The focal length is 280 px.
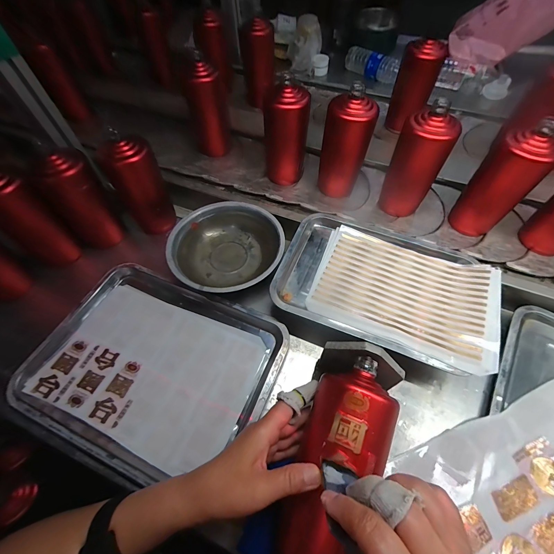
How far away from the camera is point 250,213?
53.8cm

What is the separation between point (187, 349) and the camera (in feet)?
1.438

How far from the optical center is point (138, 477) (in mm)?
330

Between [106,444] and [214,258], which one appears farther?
[214,258]

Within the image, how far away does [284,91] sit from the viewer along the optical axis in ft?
1.565

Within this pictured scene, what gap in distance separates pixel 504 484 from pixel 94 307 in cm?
62.4

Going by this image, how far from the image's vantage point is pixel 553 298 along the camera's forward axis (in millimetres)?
463

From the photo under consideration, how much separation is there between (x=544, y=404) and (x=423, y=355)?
19.5 cm

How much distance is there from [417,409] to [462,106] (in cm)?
80.4

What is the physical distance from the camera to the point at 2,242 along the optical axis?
495 mm

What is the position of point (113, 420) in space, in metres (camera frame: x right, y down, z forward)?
(-0.222, 0.195, 0.376)

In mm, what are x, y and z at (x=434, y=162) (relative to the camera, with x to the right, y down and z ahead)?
(263, -191, 459)

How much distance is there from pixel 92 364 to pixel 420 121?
0.627 m

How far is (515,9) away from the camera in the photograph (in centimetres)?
72.7

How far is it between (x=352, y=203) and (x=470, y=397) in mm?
394

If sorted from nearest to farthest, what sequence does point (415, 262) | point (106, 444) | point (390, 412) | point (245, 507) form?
point (245, 507) < point (390, 412) < point (106, 444) < point (415, 262)

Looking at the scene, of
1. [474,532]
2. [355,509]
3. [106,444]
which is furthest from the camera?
[106,444]

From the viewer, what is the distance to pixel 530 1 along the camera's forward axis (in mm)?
701

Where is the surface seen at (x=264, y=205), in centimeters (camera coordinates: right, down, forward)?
(-2.4, -14.2, 54.8)

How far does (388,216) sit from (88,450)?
603 mm

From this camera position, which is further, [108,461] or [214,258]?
[214,258]

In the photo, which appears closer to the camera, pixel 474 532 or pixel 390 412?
pixel 390 412

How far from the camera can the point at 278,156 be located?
56.5cm
